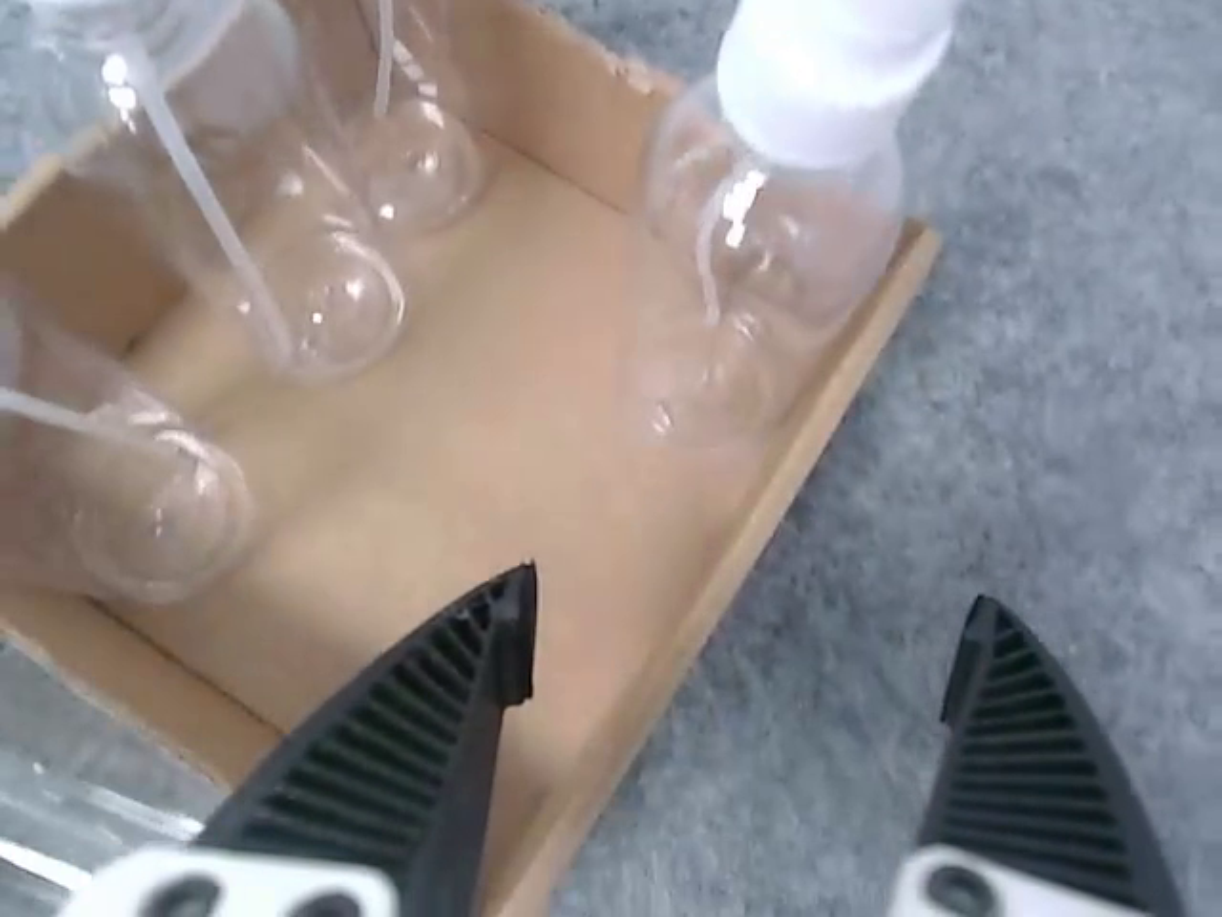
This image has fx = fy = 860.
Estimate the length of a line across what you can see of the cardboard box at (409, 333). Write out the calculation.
True size: about 16.2 cm
Opposite edges: (167, 741), (585, 39)
Size in the image = sqrt((585 - 167)^2 + (741 - 39)^2) = 817 px
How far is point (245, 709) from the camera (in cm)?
18.8
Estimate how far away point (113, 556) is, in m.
0.193
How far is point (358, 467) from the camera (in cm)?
20.7
